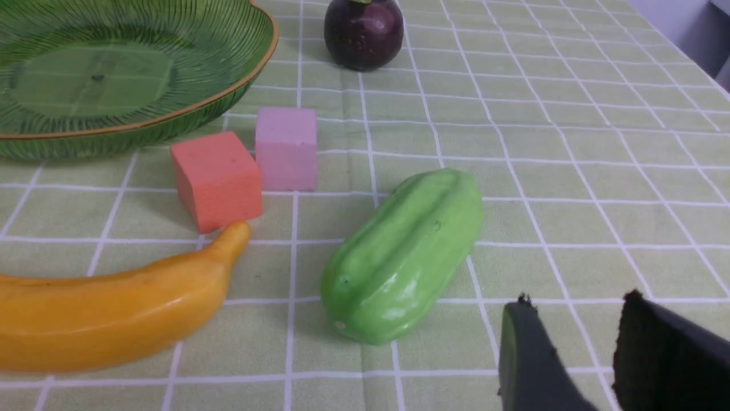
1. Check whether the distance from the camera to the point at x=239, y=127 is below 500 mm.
Yes.
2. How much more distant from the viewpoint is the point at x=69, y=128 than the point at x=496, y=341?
78 mm.
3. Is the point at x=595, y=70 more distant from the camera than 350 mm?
Yes.
